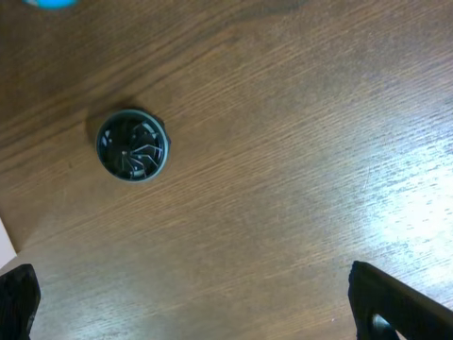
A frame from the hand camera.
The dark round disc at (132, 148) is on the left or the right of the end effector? Left.
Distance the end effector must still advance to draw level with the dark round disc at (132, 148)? 0.130 m.
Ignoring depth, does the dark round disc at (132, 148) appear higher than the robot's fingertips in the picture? Yes.
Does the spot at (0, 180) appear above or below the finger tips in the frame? Above.
